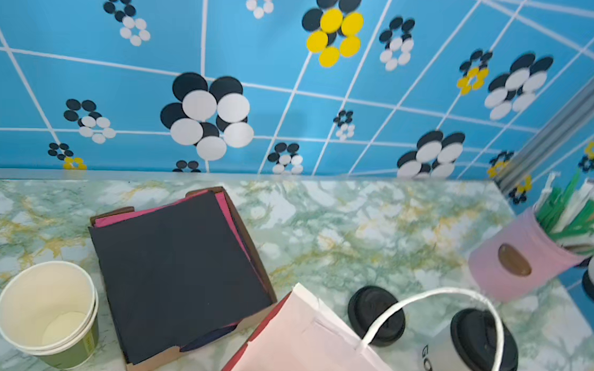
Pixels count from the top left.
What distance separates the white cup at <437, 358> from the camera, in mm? 520 mm
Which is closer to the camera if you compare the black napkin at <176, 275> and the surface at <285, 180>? the black napkin at <176, 275>
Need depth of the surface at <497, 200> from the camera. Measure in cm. 90.7 cm
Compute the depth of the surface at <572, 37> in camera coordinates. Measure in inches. 26.7 in
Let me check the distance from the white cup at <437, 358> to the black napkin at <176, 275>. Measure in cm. 38.7 cm
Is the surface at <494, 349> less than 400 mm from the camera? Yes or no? no
